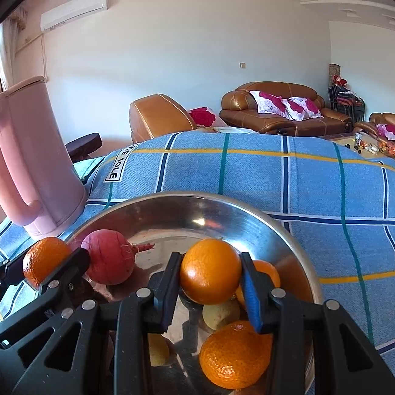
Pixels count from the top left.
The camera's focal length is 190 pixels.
So how far away from us is the smooth orange at 210,271 in this picture (cm)? -> 9 cm.
Guess how far the steel bowl at 280,231 is from the lens. Use cm. -> 14 cm.
What is the depth value of pixel 330,246 (cm)? -> 16 cm.
Can you tell how far pixel 221,292 is from the camera (cm)? -> 9 cm.
